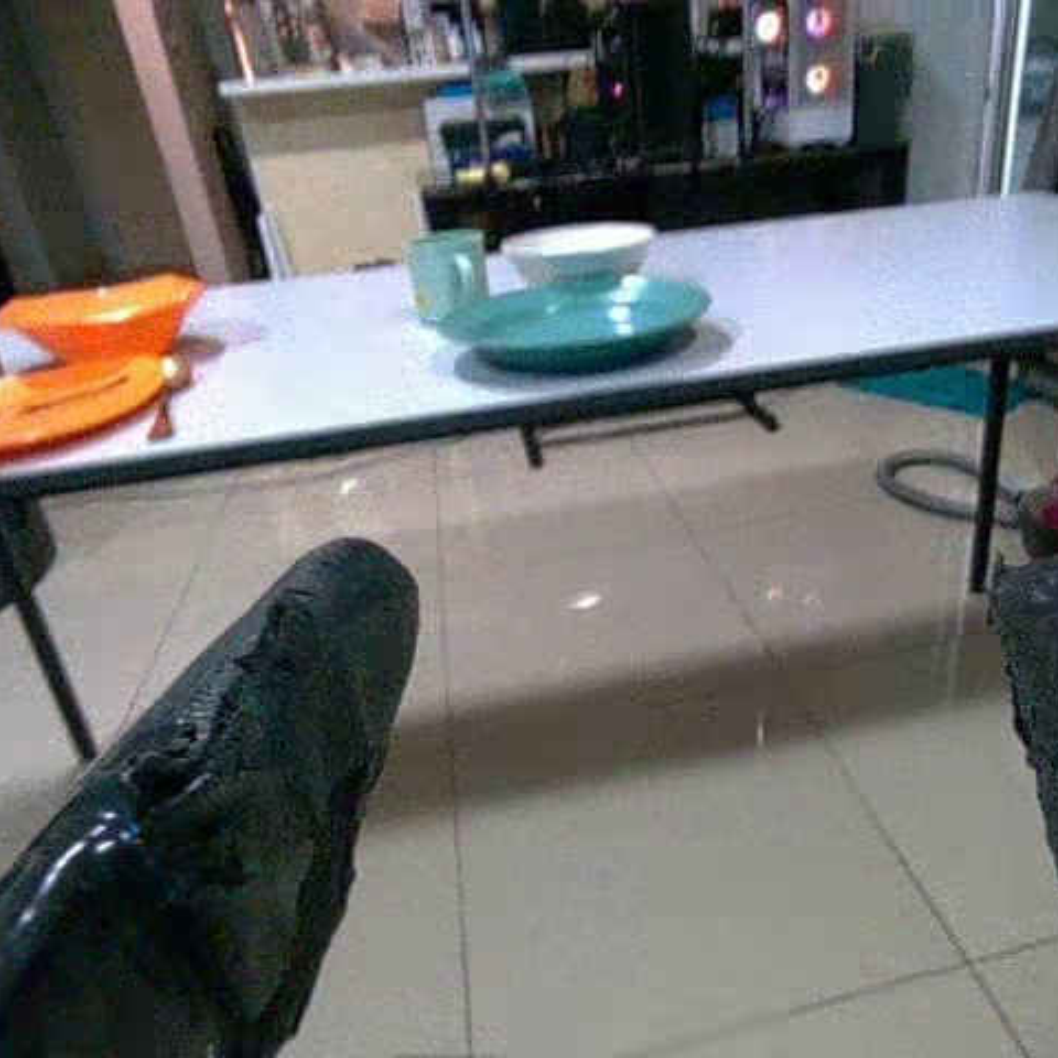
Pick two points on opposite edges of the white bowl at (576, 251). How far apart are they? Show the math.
Physical size ≈ 13.0 cm
Opposite edges: (511, 259), (649, 244)
Size in pixels = sqrt((649 - 511)^2 + (259 - 244)^2) = 139 px
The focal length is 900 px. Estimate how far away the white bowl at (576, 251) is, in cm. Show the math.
Distance from the camera = focal length * physical size / size in pixels = 900 * 13.0 / 139 = 84.2 cm
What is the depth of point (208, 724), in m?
0.064
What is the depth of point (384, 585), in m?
0.095
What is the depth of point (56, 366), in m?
0.773
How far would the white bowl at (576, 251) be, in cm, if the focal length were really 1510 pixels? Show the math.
Distance from the camera = focal length * physical size / size in pixels = 1510 * 13.0 / 139 = 141.2 cm
